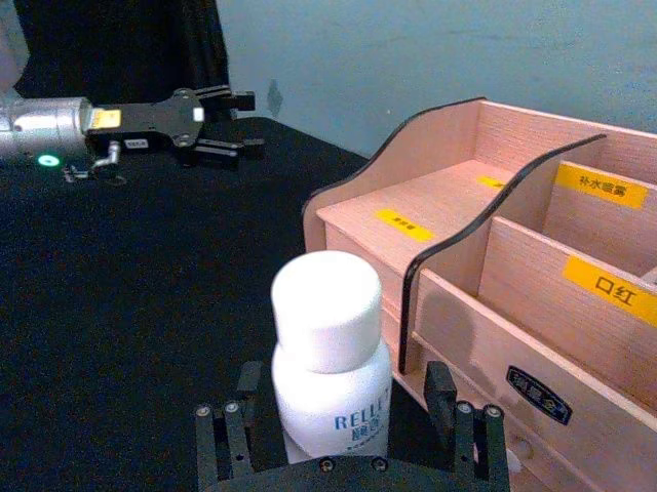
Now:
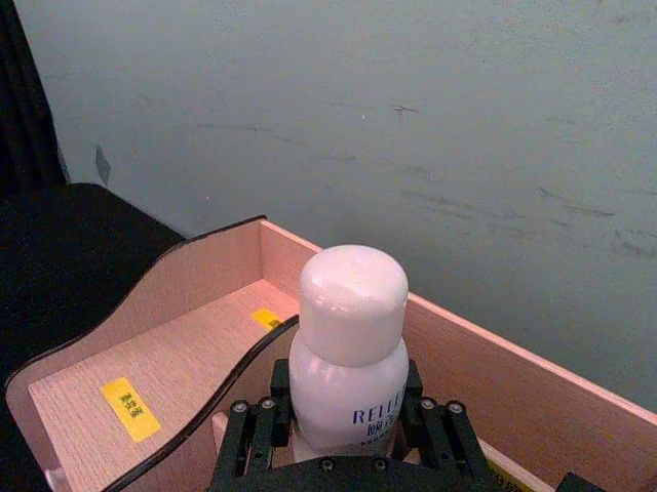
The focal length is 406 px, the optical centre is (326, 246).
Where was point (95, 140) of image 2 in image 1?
[271, 75]
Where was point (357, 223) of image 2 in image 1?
[565, 111]
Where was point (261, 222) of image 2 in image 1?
[482, 102]
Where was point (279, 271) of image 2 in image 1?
[493, 147]
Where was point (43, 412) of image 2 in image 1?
[338, 224]
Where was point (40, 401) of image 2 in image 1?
[331, 218]
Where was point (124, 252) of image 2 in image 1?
[309, 164]
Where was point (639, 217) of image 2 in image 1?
out of view
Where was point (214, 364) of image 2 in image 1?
[458, 206]
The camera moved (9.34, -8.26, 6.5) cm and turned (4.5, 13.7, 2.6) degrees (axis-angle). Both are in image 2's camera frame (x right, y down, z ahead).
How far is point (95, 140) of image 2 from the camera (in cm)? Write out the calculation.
Match in image 1: (271, 75)
Lens distortion: small
Without the rotation = (271, 75) rotated by (-4.5, -13.7, -2.6) degrees = (163, 107)
Parallax in x = 163 - 95 = 68 px
Pixels from centre = 163 - 326 = -163 px
Depth = (focal length · move right - pixels from centre · move ahead) / parallax = (406 · 9.34 - (-163) · 6.5) / 68 = (3792.04 - (-1059.5)) / 68 = 4851.54 / 68 = 71.3 cm
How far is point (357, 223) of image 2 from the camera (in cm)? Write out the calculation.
Match in image 1: (565, 111)
Lens distortion: small
Without the rotation = (565, 111) rotated by (-4.5, -13.7, -2.6) degrees = (440, 150)
Parallax in x = 440 - 357 = 83 px
Pixels from centre = 440 - 326 = 114 px
Depth = (focal length · move right - pixels from centre · move ahead) / parallax = (406 · 9.34 - 114 · 6.5) / 83 = (3792.04 - 741) / 83 = 3051.04 / 83 = 36.8 cm
